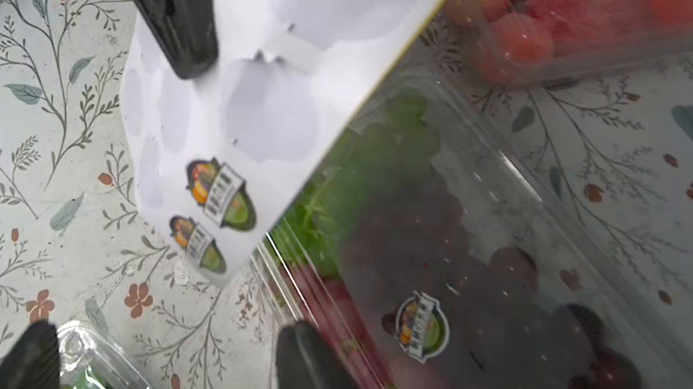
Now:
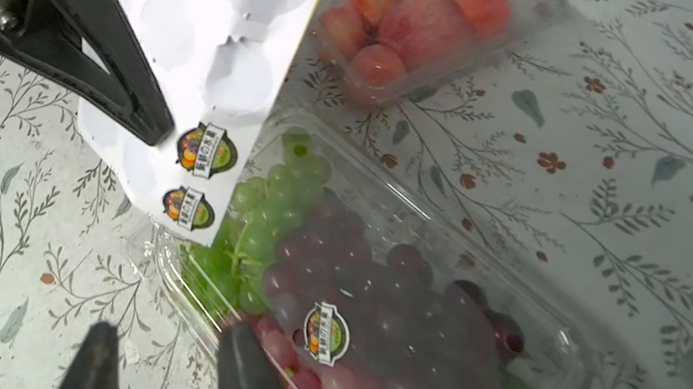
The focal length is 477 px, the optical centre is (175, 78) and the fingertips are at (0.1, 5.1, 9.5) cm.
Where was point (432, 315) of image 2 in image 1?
[529, 331]
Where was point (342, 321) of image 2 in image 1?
[443, 319]
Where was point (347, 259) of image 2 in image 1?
[442, 246]
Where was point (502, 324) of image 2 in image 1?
[616, 365]
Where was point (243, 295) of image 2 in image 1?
[314, 252]
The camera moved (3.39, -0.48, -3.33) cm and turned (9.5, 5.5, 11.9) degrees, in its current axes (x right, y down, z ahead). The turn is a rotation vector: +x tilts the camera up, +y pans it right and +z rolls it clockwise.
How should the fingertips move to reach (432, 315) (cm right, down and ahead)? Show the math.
Match in image 1: (529, 331)
Lens distortion: small
Corrected for the turn = (529, 331) rotated by (-9.5, -5.5, -11.9) degrees = (543, 340)
Parallax in x = 543 - 432 = 111 px
Pixels from centre = 543 - 175 = 368 px
Depth = (focal length * move right - pixels from centre * move ahead) / parallax = (477 * 3.39 - 368 * (-3.33)) / 111 = (1617.03 - (-1225.44)) / 111 = 2842.47 / 111 = 25.6 cm
Right of the camera: about 13.8 cm
Down from the camera: about 12.0 cm
From the fingertips = (right, down, depth) - fingertips = (13.8, 12.0, 25.6) - (0.1, 5.1, 9.5) = (13.7, 6.9, 16.1) cm
Would the fingertips close on that exact spot? no
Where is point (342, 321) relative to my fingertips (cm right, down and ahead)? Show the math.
Match in image 1: (443, 319)
Lens distortion: small
Corrected for the turn = (443, 319) rotated by (-9.5, -5.5, -11.9) degrees = (460, 349)
Parallax in x = 460 - 342 = 118 px
Pixels from centre = 460 - 175 = 285 px
Depth = (focal length * move right - pixels from centre * move ahead) / parallax = (477 * 3.39 - 285 * (-3.33)) / 118 = (1617.03 - (-949.05)) / 118 = 2566.08 / 118 = 21.7 cm
Right of the camera: about 7.7 cm
Down from the camera: about 10.4 cm
From the fingertips = (right, down, depth) - fingertips = (7.7, 10.4, 21.7) - (0.1, 5.1, 9.5) = (7.6, 5.3, 12.2) cm
Would the fingertips close on that exact spot? no
